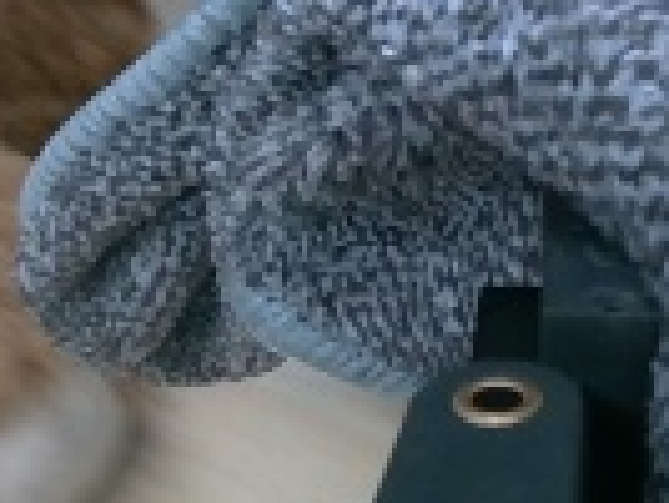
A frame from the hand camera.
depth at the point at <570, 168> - 3.4 in.
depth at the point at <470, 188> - 4.1 in.
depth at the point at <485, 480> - 2.6 in.
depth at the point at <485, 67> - 3.5 in.
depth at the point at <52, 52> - 11.1 in.
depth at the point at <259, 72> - 4.3 in.
